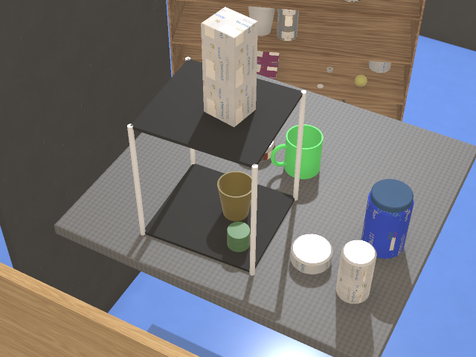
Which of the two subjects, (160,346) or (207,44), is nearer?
(160,346)

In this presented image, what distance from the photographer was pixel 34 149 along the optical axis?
1.798 metres

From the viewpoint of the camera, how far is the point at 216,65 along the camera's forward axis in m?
1.412

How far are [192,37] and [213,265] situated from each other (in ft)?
3.827

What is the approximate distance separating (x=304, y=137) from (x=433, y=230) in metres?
0.357

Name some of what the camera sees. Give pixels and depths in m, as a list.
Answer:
- cylinder [238,236]: 1.625 m
- can [355,271]: 1.494 m

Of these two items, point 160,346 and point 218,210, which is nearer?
point 160,346

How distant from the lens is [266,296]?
62.19 inches

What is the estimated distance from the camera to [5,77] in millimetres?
1622

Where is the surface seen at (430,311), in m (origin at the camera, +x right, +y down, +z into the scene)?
(0.586, 0.404, 2.440)

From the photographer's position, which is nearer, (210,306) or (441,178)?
(441,178)

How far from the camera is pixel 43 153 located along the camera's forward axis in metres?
1.835

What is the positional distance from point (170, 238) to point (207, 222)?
0.290 ft

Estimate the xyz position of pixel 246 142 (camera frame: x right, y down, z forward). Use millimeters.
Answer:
(16, -65, 1453)

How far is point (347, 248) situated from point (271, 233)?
0.738 ft

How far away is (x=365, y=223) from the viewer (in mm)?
1622

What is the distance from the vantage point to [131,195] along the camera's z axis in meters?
1.775

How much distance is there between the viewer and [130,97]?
6.913 ft
